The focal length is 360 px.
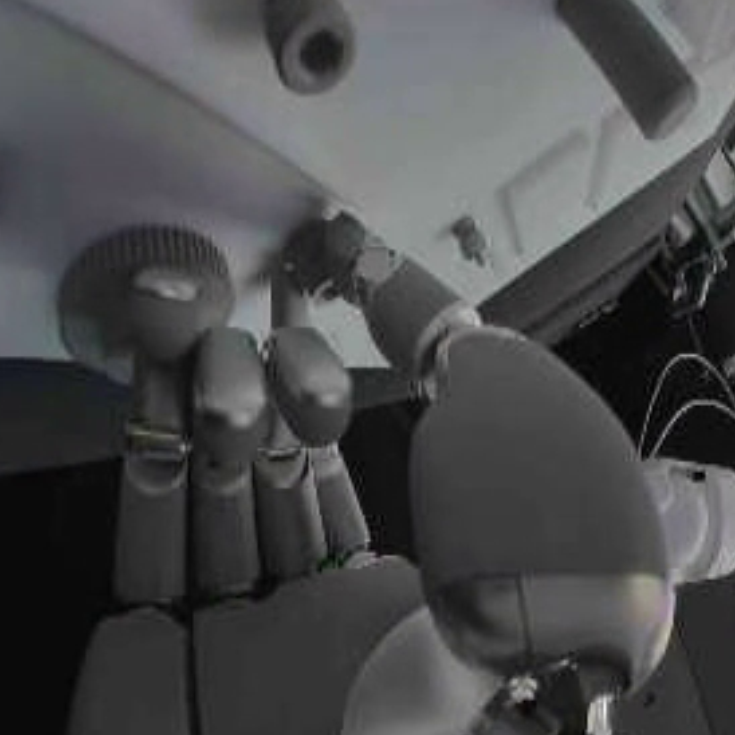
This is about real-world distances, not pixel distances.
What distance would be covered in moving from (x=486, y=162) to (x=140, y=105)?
0.420 feet

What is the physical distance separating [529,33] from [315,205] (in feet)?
0.26

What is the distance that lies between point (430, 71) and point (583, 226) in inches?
10.64

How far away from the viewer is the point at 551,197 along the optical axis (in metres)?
0.18

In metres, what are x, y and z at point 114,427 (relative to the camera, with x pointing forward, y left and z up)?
(0.201, 0.164, -0.032)

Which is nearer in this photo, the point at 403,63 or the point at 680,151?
the point at 403,63

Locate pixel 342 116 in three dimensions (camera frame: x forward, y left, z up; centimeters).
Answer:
(7.8, 0.6, 4.7)

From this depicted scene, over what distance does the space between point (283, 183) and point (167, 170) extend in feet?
0.12

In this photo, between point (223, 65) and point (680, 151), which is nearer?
point (223, 65)

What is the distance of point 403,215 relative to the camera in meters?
0.15

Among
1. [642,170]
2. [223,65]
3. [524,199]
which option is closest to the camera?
[223,65]

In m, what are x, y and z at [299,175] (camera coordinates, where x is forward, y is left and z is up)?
(0.105, 0.021, 0.047)

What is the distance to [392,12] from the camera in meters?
0.06

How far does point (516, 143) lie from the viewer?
134 millimetres

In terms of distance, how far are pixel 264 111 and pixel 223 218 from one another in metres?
0.04

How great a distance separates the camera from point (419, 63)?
0.239ft

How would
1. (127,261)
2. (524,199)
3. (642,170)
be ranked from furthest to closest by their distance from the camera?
(642,170) → (524,199) → (127,261)

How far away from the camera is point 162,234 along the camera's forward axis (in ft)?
0.30

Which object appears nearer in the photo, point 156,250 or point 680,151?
point 156,250

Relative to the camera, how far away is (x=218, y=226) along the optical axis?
0.11 m

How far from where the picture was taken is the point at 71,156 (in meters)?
0.06

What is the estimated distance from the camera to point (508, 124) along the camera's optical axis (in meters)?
0.11
